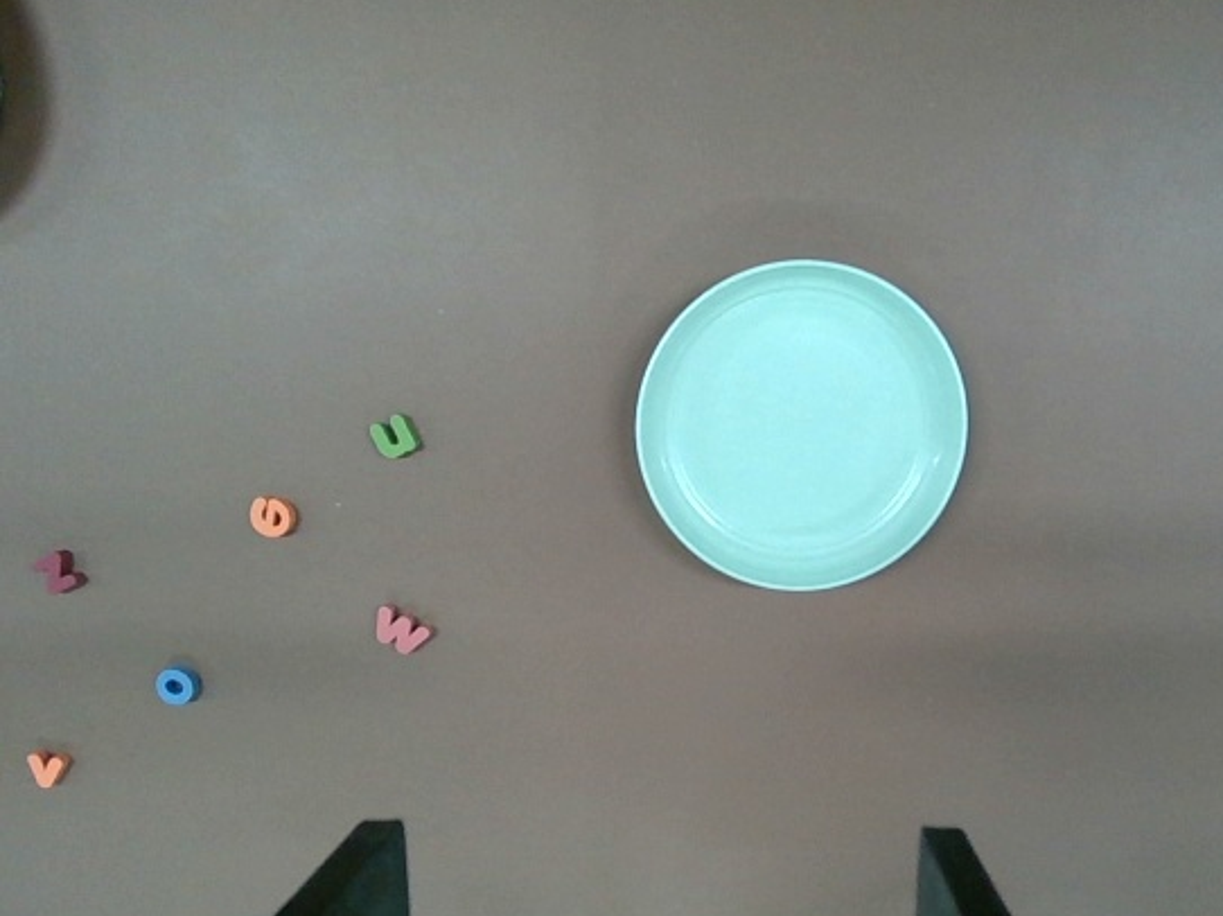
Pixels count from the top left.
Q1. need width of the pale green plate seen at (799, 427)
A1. The estimated width of the pale green plate seen at (799, 427) is 7.8 in.

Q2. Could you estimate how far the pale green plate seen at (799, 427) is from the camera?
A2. The camera sees the pale green plate seen at (799, 427) at a depth of 21.4 in.

